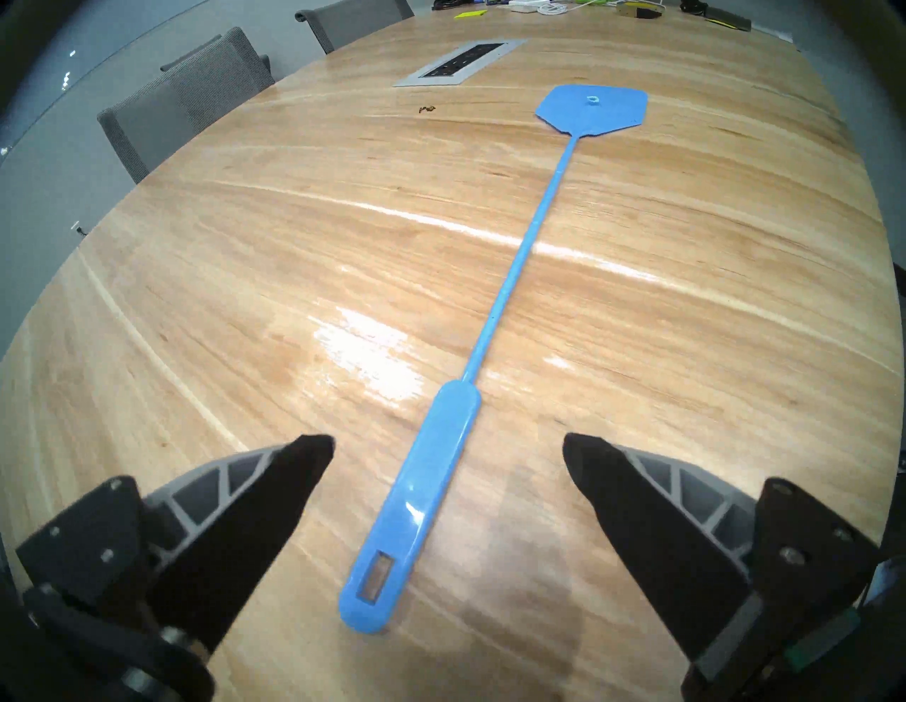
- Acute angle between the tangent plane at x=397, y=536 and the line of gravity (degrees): 87
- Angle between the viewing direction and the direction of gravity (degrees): 35
